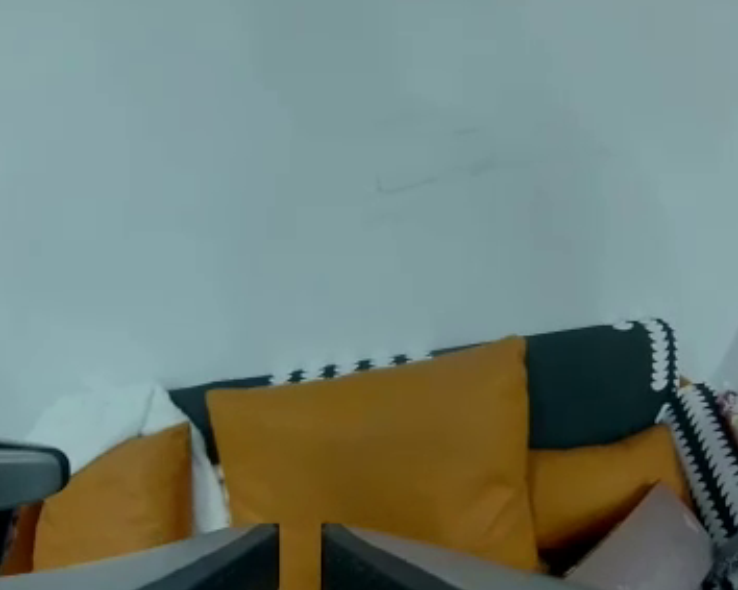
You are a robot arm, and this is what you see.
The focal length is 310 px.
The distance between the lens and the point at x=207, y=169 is 50 centimetres.
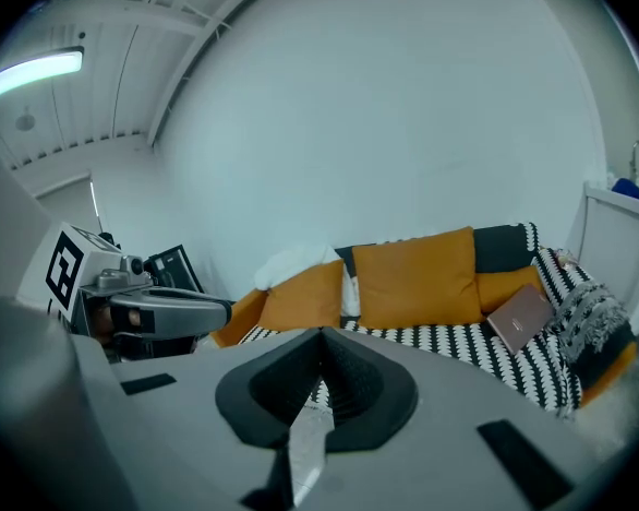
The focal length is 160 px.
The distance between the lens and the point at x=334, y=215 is 89 centimetres.
